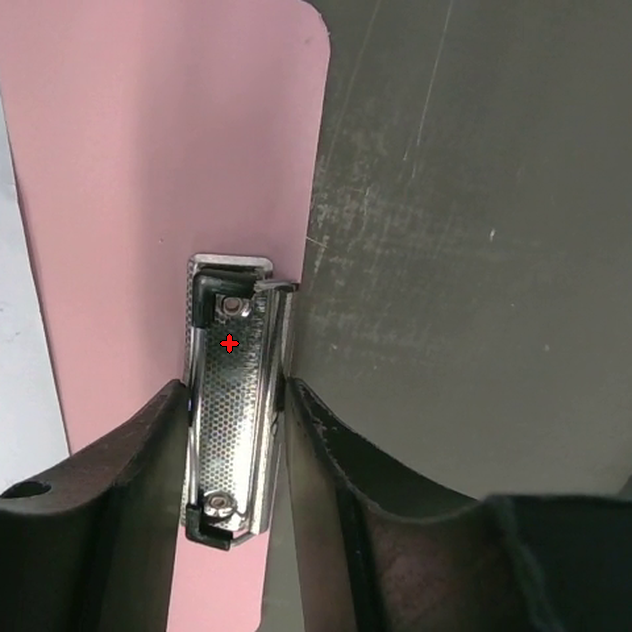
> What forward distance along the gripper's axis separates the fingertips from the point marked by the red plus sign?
6 mm
